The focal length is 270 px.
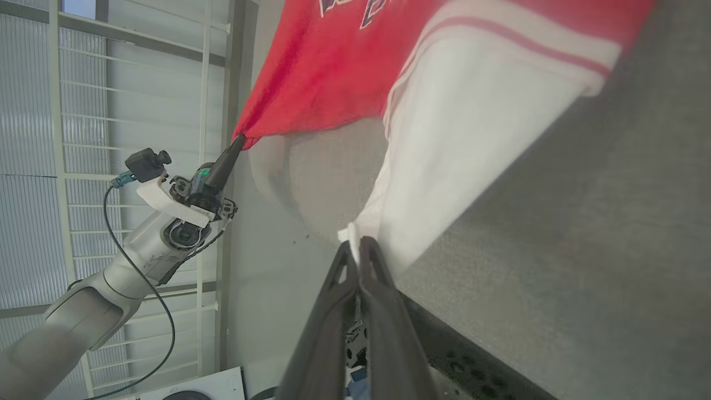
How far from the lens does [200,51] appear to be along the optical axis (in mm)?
1537

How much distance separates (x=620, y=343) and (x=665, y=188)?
0.227 feet

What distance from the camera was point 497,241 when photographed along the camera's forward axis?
6.54 inches

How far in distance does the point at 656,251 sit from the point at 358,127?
0.810 ft

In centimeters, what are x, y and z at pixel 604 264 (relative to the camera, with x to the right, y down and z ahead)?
(11.2, 1.9, 12.1)

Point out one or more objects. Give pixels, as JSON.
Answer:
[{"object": "white fabric", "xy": [461, 144]}]

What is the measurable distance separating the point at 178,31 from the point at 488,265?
1.985 meters

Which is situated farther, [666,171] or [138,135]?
[138,135]

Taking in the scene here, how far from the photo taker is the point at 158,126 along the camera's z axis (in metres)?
1.552

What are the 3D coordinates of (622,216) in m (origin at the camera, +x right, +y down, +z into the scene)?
(0.115, -0.002, 0.115)

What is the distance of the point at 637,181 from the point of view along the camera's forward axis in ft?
0.360

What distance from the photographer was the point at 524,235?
0.152 metres

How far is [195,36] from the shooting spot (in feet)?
4.953

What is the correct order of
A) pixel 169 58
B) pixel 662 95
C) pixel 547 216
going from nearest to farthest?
pixel 662 95 < pixel 547 216 < pixel 169 58

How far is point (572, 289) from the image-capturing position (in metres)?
0.133

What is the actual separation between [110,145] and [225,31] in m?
0.909

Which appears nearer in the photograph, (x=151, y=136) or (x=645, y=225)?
(x=645, y=225)

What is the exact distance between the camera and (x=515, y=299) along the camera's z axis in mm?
160
